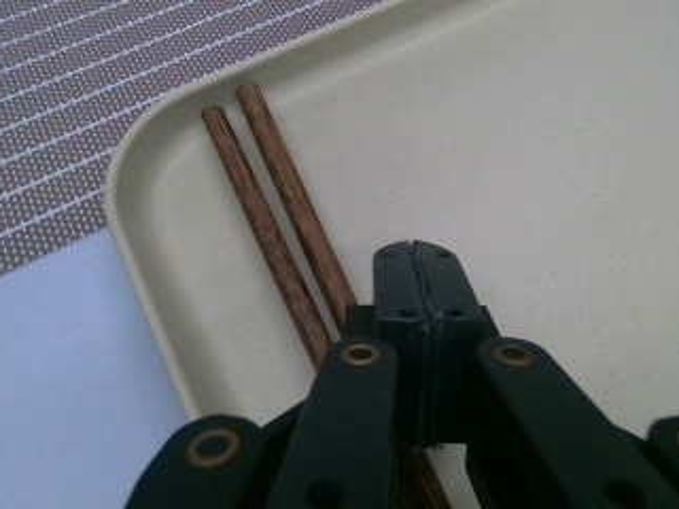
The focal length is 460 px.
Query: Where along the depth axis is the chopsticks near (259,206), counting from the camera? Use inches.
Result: 4.9 in
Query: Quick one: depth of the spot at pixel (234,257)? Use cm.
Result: 12.4 cm
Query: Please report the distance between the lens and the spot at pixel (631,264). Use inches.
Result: 4.6 in
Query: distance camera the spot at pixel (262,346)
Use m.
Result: 0.114 m
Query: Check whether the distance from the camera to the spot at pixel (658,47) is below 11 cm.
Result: no
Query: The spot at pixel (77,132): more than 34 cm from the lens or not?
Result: no
